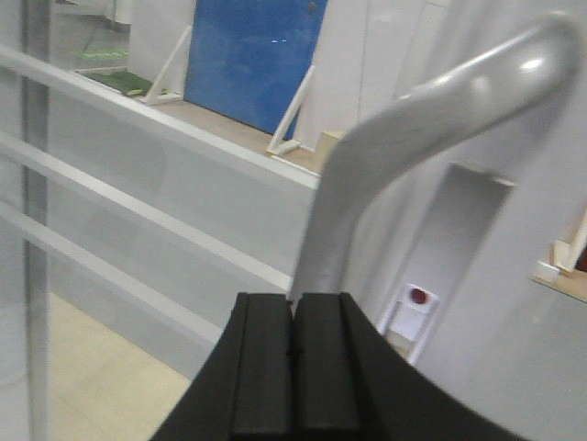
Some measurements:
Depth comparison of point 323,346 and point 404,414: the farther is point 323,346.
Depth comparison of point 481,272 and point 548,30: the farther is point 481,272.
Depth comparison of point 252,344 and point 405,126: the farther is point 405,126.
The z-distance from the camera to point 7,351 is four hundred forty-one millimetres.
